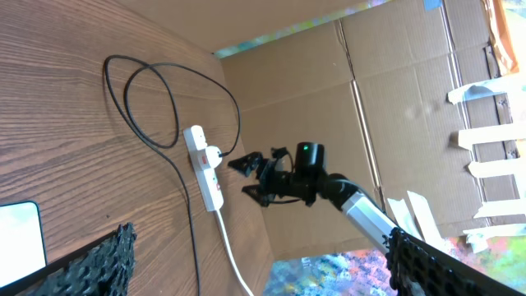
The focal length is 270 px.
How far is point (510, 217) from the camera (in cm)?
88.6
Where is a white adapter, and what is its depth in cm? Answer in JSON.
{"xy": [205, 153], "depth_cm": 59.7}
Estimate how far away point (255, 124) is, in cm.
100.9
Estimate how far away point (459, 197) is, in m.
0.915
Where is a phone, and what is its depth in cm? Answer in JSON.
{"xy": [22, 249], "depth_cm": 26.0}
